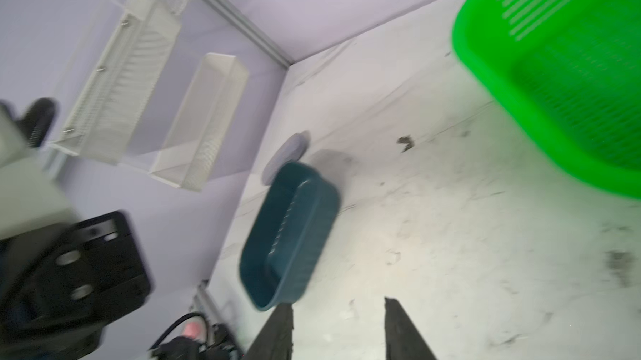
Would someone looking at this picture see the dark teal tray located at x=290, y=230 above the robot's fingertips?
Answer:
yes
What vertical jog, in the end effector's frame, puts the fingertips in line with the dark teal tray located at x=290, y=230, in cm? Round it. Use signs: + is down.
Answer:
24
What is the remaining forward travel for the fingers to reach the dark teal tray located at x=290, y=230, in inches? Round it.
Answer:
13
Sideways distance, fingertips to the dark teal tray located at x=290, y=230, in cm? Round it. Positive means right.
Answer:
-9
